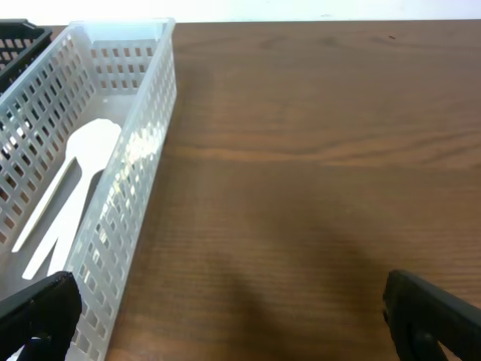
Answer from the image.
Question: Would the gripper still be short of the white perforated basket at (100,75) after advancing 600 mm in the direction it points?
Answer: nope

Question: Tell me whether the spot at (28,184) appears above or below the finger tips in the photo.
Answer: The spot at (28,184) appears above the finger tips in the photo.

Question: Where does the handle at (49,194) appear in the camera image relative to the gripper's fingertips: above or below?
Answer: The handle at (49,194) appears above the gripper's fingertips in the camera image.

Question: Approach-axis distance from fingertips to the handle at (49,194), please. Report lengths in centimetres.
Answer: About 19.4 cm.

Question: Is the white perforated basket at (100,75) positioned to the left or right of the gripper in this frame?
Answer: Easy: left.

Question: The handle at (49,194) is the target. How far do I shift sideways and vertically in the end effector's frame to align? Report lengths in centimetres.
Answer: The gripper should go 16.5 cm to the left and 6.6 cm down.

